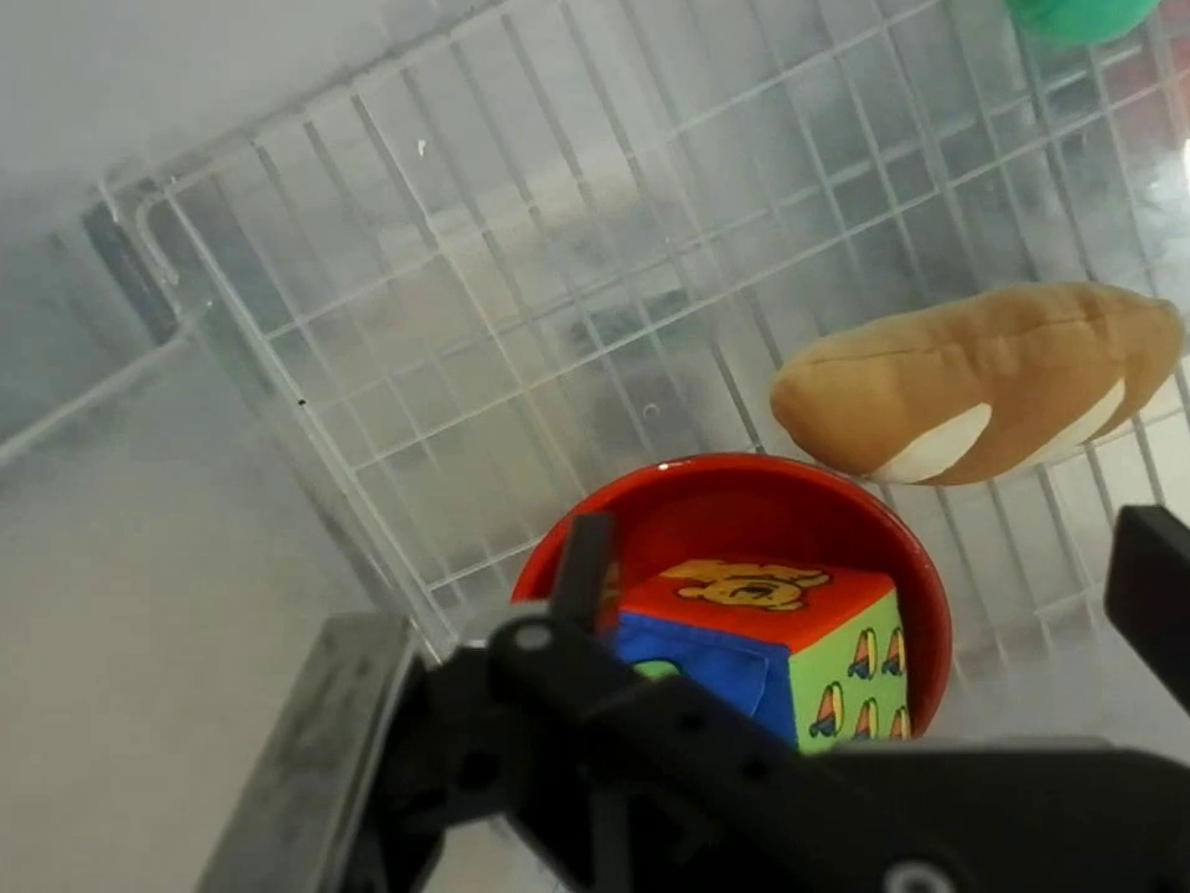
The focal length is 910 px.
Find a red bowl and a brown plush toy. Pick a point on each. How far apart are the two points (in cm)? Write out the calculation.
Red bowl: pixel (724, 504), depth ≈ 34.3 cm
Brown plush toy: pixel (956, 392), depth ≈ 32.7 cm
Difference across the image ≈ 9.3 cm
Depth difference = 34.3 − 32.7 = 1.6 cm
Total distance = √(difference across the image² + depth difference²) = √(9.3² + 1.6²) = 9.4 cm
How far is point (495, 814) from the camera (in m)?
0.118
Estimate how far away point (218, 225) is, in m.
0.338
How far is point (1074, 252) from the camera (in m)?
0.344
